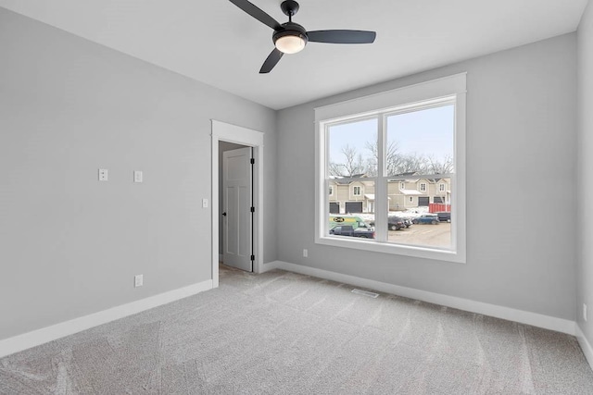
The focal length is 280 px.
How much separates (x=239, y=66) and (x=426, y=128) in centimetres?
235

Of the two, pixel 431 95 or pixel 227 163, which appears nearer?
pixel 431 95

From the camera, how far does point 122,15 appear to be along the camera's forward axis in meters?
2.34

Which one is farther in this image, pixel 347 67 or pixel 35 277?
pixel 347 67

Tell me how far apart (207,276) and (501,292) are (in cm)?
341

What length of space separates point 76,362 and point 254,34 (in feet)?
10.0

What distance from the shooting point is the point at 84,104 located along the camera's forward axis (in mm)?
2688

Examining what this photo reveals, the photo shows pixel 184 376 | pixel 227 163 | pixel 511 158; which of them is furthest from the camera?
pixel 227 163

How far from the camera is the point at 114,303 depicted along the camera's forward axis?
2.88 metres

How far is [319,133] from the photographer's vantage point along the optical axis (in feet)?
14.2

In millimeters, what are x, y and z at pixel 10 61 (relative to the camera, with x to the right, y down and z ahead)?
(-2287, -1090, 2270)

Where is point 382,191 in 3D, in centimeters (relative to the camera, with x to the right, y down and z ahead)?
(115, -7, 381)

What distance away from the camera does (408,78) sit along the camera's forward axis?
3486 mm

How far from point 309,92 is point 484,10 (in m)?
2.22

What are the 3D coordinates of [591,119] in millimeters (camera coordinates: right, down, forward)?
(2173, -573, 2088)

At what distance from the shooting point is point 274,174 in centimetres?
487

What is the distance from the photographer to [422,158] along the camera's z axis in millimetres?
3514

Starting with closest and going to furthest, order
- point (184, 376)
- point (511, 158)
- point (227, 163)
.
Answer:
point (184, 376) → point (511, 158) → point (227, 163)

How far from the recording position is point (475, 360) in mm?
2166

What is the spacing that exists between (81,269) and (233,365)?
5.69 ft

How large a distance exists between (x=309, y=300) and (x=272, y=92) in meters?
2.84

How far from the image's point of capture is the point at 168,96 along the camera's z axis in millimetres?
3352

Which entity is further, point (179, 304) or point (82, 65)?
point (179, 304)
